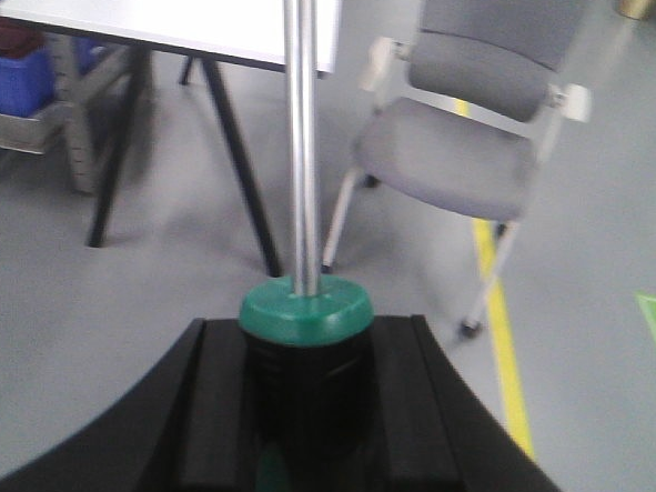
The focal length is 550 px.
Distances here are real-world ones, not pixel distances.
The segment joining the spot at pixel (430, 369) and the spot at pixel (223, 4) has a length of 1.34 meters.
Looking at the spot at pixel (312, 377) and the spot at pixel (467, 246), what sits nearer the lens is the spot at pixel (312, 377).
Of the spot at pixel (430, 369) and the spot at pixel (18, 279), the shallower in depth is the spot at pixel (430, 369).
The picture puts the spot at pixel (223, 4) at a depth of 1.27 meters.
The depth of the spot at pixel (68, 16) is 1.10 meters.
